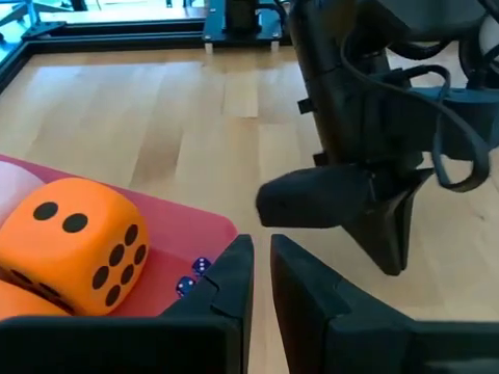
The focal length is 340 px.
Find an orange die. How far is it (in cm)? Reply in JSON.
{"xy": [71, 248], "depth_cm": 21.0}
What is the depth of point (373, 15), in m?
0.18
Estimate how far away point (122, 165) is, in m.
0.38
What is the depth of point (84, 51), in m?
0.56
